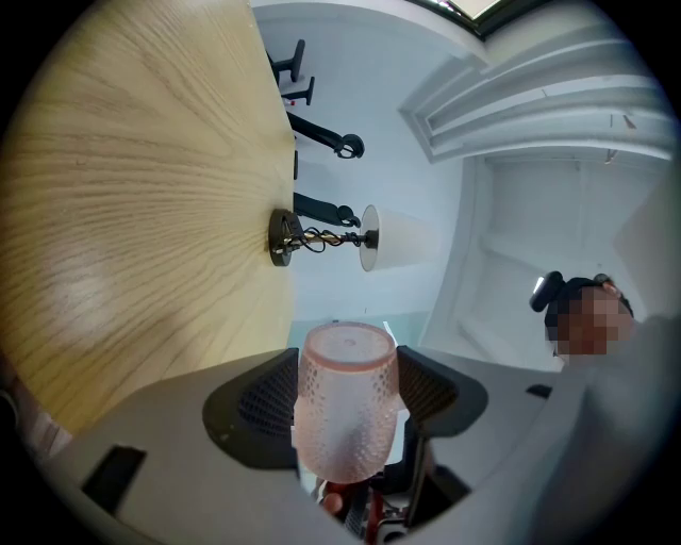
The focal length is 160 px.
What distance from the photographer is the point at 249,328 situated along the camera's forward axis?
7.83 inches

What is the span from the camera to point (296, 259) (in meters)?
1.576

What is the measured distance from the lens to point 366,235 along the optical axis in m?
0.372

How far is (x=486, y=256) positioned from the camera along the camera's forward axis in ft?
6.818

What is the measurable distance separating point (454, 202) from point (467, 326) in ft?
6.877

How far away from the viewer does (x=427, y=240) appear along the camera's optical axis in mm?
335

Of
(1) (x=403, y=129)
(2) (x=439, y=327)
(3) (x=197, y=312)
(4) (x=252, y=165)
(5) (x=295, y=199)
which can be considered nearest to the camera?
(3) (x=197, y=312)

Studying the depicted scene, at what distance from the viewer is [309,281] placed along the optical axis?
1686 mm

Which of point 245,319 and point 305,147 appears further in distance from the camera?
point 305,147

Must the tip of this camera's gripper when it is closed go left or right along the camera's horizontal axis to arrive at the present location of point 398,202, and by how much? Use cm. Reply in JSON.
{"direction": "right", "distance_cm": 56.2}

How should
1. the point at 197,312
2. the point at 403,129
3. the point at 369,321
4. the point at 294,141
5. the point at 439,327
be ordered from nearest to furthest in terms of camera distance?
1. the point at 197,312
2. the point at 294,141
3. the point at 403,129
4. the point at 369,321
5. the point at 439,327

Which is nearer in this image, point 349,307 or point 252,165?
point 252,165

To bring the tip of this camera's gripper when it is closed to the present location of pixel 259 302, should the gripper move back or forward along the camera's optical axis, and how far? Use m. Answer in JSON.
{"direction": "forward", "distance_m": 0.133}

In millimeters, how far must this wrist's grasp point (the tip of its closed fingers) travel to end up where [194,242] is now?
144

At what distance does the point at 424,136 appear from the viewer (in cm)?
133.1

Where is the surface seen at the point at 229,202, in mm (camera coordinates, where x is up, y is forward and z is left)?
(71, 141, 120)

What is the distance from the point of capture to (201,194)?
0.319 ft

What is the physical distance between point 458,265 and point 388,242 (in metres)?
2.414

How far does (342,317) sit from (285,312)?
5.108 ft

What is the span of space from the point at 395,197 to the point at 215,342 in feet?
5.721

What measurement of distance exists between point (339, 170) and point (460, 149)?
111.6cm

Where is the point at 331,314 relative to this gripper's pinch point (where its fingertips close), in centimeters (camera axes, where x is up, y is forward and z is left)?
(-47.8, 177.4, 14.9)

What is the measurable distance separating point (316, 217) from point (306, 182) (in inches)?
21.45

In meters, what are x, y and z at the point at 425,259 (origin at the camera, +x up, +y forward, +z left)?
(0.027, 0.361, -0.196)

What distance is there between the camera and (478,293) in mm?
2277

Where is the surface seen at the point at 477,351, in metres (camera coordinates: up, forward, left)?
(-1.424, 2.147, -2.334)
